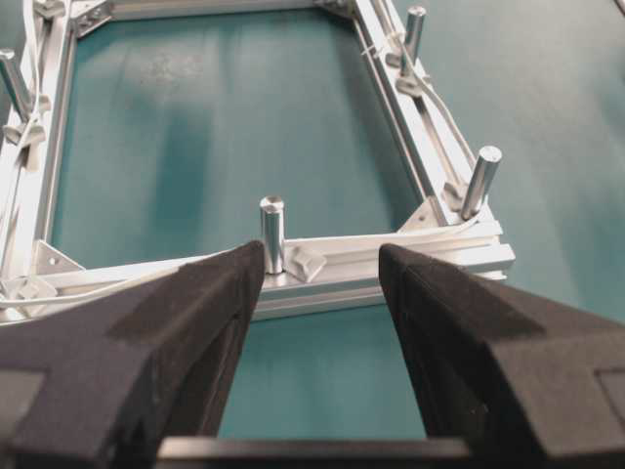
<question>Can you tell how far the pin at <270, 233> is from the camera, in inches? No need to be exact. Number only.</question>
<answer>13</answer>
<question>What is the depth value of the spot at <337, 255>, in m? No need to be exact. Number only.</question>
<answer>0.36</answer>
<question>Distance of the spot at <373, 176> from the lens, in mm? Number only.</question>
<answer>441</answer>
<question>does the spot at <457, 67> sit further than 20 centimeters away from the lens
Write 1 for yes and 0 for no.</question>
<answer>1</answer>
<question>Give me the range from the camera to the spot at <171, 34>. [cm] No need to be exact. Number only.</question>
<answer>55</answer>
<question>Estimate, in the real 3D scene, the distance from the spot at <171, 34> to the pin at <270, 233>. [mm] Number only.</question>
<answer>308</answer>
